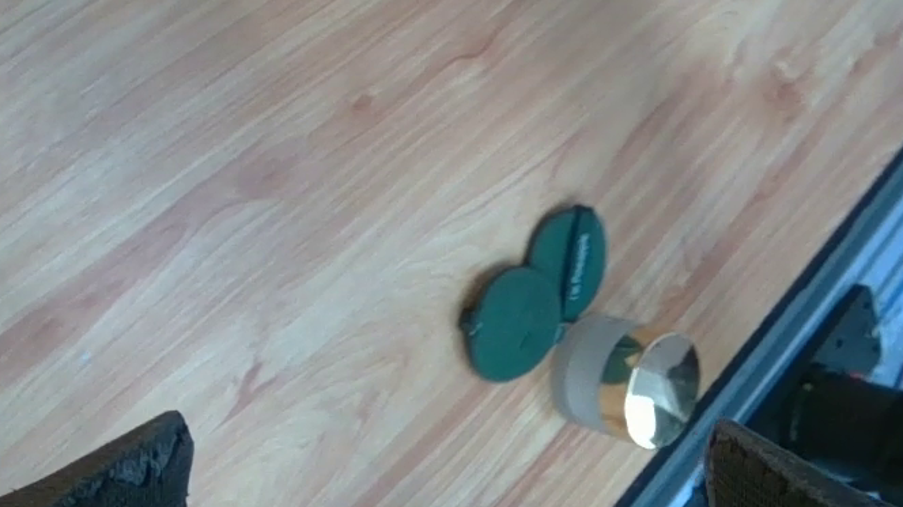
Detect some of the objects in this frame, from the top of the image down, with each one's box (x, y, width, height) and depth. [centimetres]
- green round disc: [526, 205, 81, 117]; 40.1 cm
- green round disc: [461, 266, 101, 116]; 38.5 cm
- gold metallic cup: [553, 314, 147, 135]; 38.9 cm

